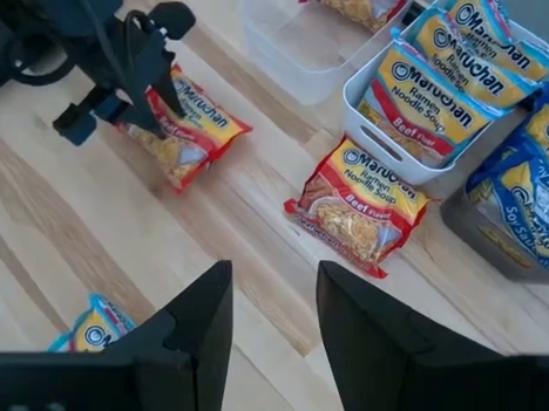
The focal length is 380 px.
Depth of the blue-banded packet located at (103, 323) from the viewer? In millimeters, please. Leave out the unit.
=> 387
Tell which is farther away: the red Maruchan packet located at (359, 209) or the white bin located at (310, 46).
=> white bin
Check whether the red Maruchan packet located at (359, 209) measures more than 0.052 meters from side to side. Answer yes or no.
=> yes
